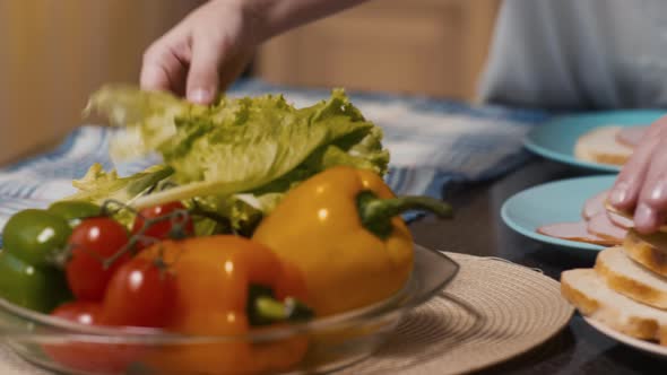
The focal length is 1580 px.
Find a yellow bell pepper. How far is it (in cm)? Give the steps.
Location: (346, 237)
Edge pixels: (256, 230), (450, 215)
Size in pixels = sqrt((450 - 256)^2 + (230 - 215)^2) = 195 px
Real size: about 13.5 cm
Distance = focal length * real size / size in pixels = 1580 * 13.5 / 195 = 109.4 cm
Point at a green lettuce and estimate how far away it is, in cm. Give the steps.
Location: (237, 147)
Edge pixels: (88, 111), (387, 154)
Size in pixels = sqrt((387 - 88)^2 + (154 - 111)^2) = 302 px
Real size: about 22.5 cm
Distance = focal length * real size / size in pixels = 1580 * 22.5 / 302 = 117.7 cm
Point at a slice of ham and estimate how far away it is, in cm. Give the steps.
Location: (574, 233)
Edge pixels: (537, 228), (616, 242)
Size in pixels = sqrt((616 - 537)^2 + (242 - 228)^2) = 80 px
Real size: about 7.0 cm
Distance = focal length * real size / size in pixels = 1580 * 7.0 / 80 = 138.2 cm
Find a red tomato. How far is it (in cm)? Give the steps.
Location: (94, 256)
Edge pixels: (80, 299), (106, 218)
Size in pixels = sqrt((106 - 80)^2 + (299 - 218)^2) = 85 px
Real size: about 5.7 cm
Distance = focal length * real size / size in pixels = 1580 * 5.7 / 85 = 106.0 cm
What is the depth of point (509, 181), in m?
1.674
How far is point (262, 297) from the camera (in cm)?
103.2
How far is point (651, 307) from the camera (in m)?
1.149
